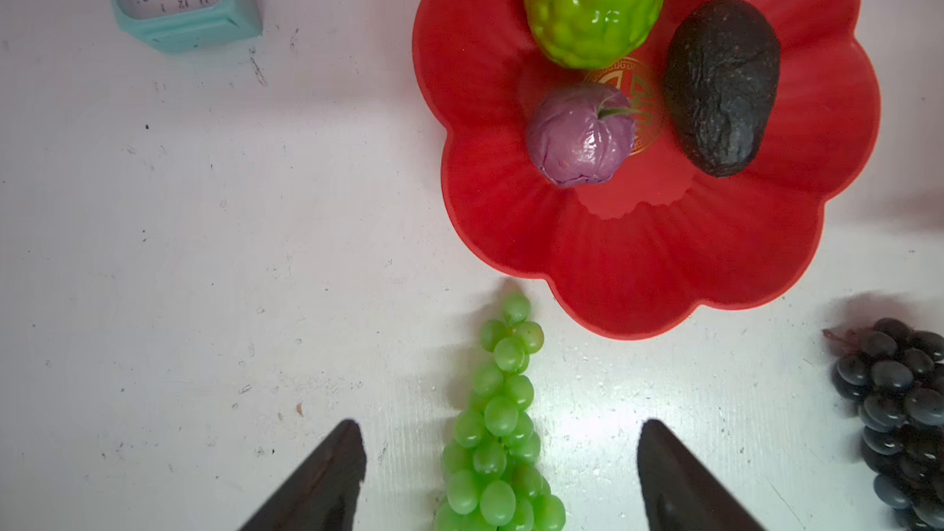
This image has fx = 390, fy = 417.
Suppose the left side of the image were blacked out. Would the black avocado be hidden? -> No.
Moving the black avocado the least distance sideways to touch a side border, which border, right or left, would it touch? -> Right.
